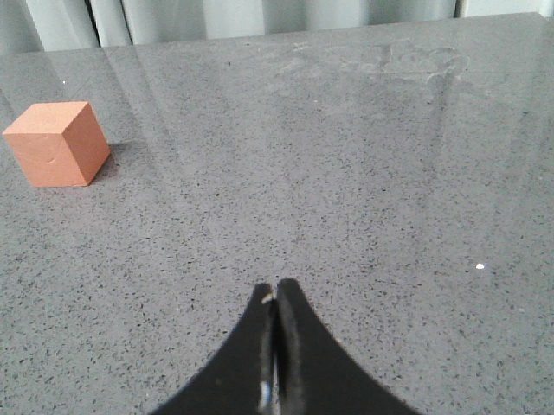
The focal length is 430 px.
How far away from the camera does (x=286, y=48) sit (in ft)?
2.117

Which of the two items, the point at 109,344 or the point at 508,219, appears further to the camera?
the point at 508,219

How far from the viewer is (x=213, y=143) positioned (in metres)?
0.459

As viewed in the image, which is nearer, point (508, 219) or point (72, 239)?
point (508, 219)

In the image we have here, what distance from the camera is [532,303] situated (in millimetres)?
274

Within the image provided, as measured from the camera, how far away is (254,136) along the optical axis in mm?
463

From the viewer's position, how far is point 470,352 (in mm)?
253

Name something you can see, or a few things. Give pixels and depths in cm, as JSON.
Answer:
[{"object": "orange cube", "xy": [57, 142], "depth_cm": 38.8}]

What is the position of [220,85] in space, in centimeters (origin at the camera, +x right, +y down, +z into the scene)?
(-7.2, -15.0, 57.1)

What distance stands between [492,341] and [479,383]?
0.098ft

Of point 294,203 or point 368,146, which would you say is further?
point 368,146

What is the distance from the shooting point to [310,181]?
391mm

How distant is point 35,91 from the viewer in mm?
611

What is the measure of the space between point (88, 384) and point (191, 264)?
104 millimetres

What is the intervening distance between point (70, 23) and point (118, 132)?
0.331m

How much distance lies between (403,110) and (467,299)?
25.4 centimetres

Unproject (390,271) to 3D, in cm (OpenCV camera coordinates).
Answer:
(8.3, 5.2, 30.4)

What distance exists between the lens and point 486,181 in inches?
14.53
